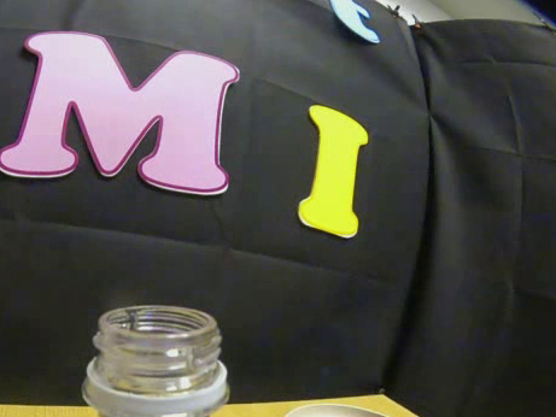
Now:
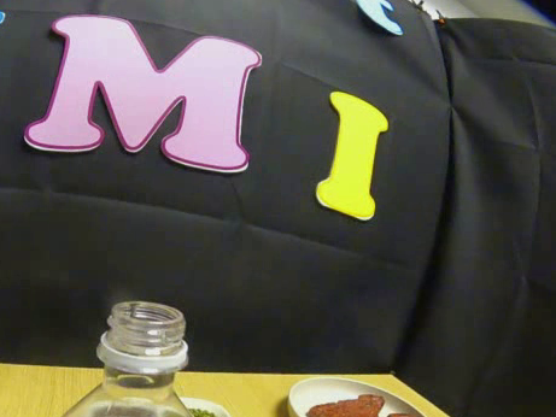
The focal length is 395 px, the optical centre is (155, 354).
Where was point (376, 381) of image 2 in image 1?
[368, 403]
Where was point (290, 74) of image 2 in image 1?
[268, 88]
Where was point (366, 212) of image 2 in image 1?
[349, 229]
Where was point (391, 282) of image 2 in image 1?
[377, 299]
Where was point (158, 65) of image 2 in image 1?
[133, 83]
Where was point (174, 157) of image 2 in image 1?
[151, 180]
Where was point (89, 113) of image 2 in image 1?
[63, 136]
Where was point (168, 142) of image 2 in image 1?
[145, 165]
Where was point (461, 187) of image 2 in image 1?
[443, 198]
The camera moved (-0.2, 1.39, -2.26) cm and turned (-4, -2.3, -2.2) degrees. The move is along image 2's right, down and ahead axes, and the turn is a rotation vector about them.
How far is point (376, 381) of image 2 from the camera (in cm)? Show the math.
Same point in image 1: (368, 403)
Lens distortion: too large to triangulate
Estimated depth ≈ 61.2 cm
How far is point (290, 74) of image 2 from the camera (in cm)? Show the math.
Same point in image 1: (268, 88)
Lens distortion: too large to triangulate
Estimated depth ≈ 50.3 cm
